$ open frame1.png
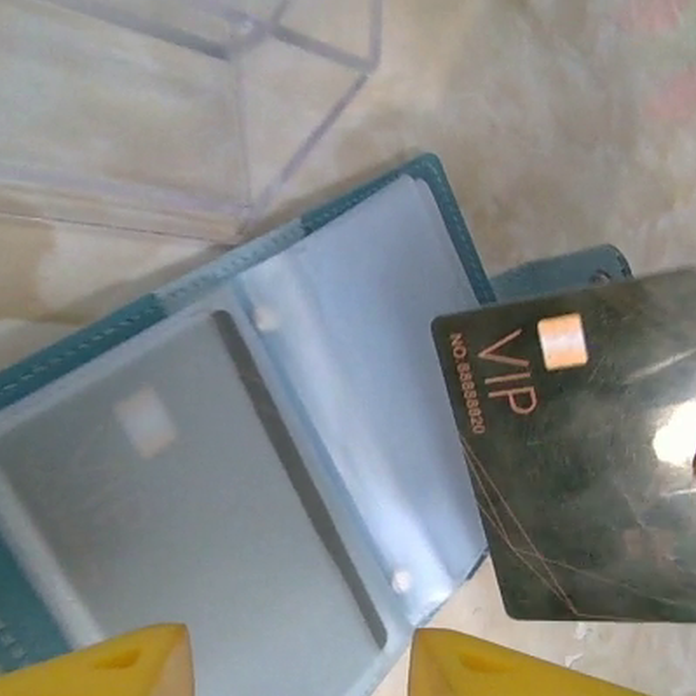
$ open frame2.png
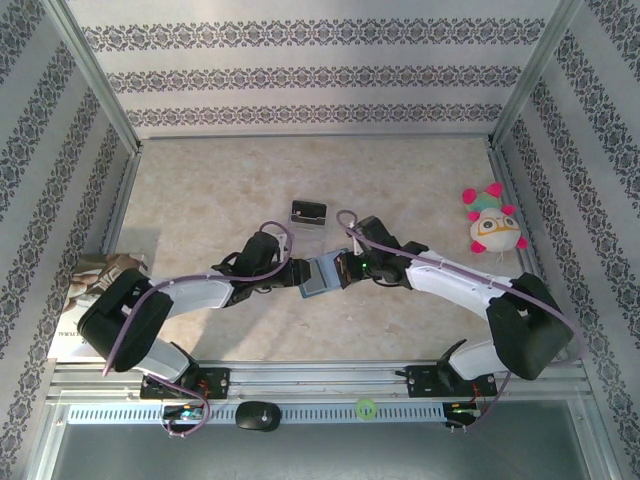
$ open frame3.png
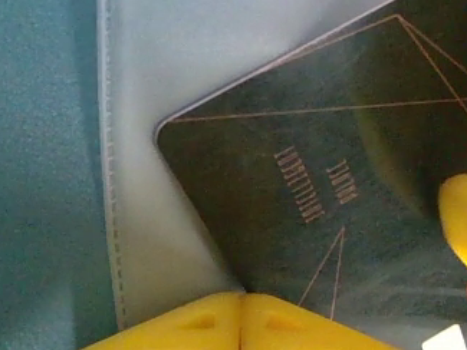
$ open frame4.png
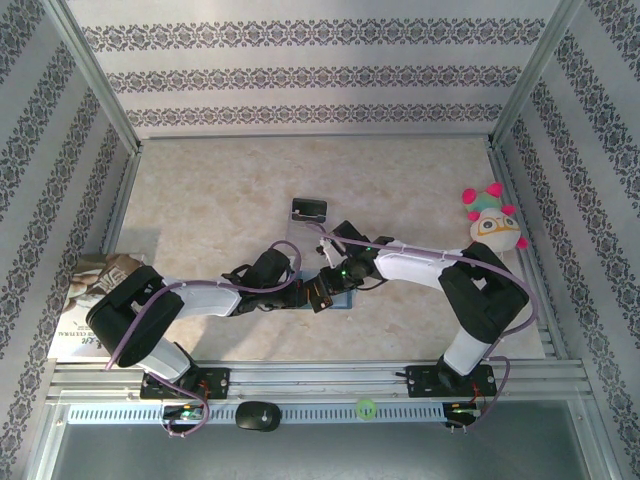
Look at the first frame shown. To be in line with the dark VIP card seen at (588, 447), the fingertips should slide 6.3 cm right.
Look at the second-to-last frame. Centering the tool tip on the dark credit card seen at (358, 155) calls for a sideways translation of 1.8 cm right.
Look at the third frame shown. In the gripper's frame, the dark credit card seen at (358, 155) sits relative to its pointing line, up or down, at 2.8 cm up.
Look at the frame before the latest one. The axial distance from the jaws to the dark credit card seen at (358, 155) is 0.6 cm.
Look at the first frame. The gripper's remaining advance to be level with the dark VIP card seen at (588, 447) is 6.2 cm.
